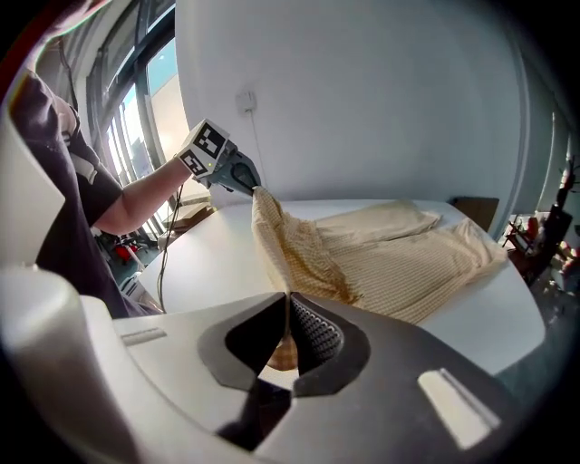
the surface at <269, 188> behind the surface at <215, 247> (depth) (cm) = 28.0
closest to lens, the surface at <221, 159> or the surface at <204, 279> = surface at <221, 159>
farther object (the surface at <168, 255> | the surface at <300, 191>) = surface at <300, 191>
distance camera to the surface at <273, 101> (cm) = 46.6
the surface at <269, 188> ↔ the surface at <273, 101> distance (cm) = 41.8
